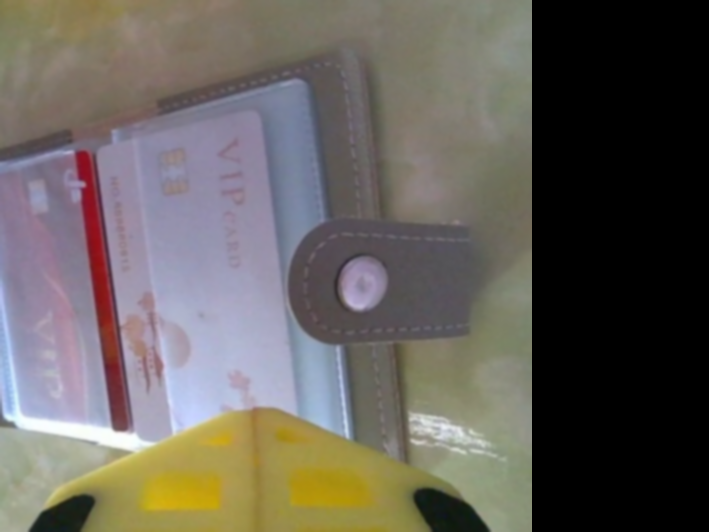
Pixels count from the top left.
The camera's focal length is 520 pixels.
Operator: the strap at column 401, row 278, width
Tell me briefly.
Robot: About 0.022 m.
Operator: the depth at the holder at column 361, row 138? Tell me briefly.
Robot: About 0.116 m from the camera.
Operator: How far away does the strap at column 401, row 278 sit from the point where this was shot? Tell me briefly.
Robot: The camera is 0.095 m from the strap at column 401, row 278.
